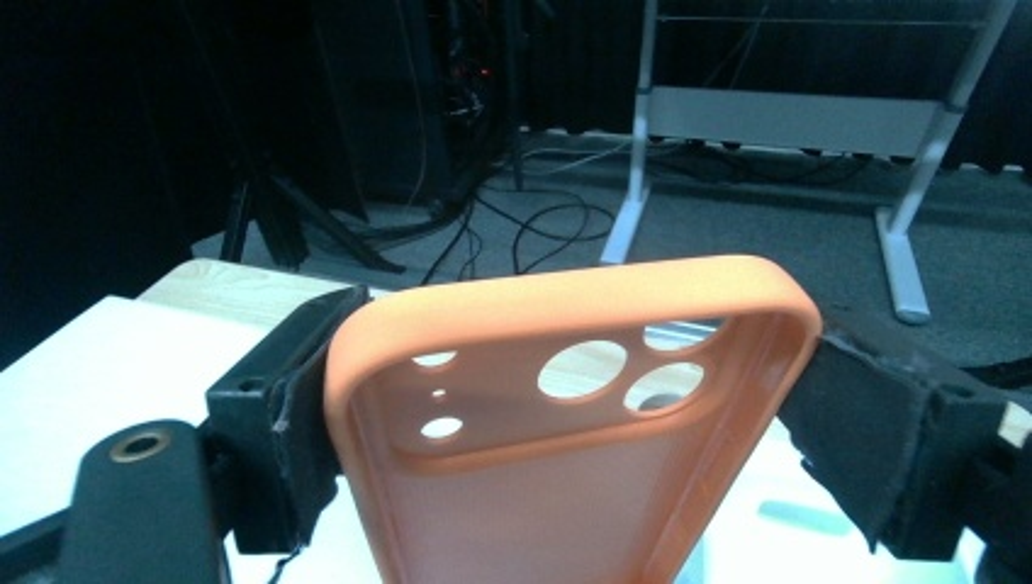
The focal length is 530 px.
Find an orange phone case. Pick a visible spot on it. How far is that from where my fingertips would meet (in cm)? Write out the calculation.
Where the fingertips would meet: pixel (557, 321), depth ≈ 11.2 cm
Orange phone case: pixel (524, 483), depth ≈ 9.5 cm
Forward = object depth - fingertip depth = 9.5 - 11.2 = -1.7 cm
Right of the fingertips ≈ -0.7 cm
Down from the fingertips ≈ 2.8 cm
Total distance = sqrt(forward^2 + right^2 + down^2) = sqrt((-1.7)^2 + (-0.7)^2 + 2.8^2) = 3.3 cm
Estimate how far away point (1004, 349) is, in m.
1.19
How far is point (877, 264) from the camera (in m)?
1.44
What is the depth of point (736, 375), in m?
0.09
